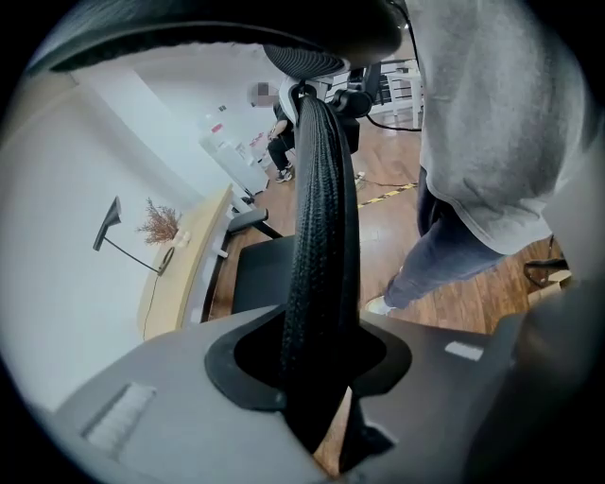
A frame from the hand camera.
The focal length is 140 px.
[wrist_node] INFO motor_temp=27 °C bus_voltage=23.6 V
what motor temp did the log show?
The log shows a motor temp of 27 °C.
How much distance separates the camera from the point at pixel [184, 265] (meters)? Round it. Answer in a sentence.
The estimated depth of the point at pixel [184, 265] from the camera is 0.5 m.
How far away from the viewer does point [229, 152] sit (meters)? Round it. Answer in a sentence.
The scene depth at point [229, 152] is 1.5 m.
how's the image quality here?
It's a bit soft, with strong fisheye distortion and dark corners.
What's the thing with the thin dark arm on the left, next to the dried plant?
It looks like a black desk lamp.
Please report how much more distance separates the camera from point [360, 152] than from point [198, 161]. (Unit: meters) Round it. Answer in a sentence.
Subtracting the depth of point [198, 161] from that of point [360, 152] gives 0.3 m.
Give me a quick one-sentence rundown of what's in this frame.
A fisheye view of a white-walled room with a wooden floor, with a thick black ribbed sleeve running down the middle, a light wood table with a lamp on the left, a person standing close on the right and another person seated in the background.
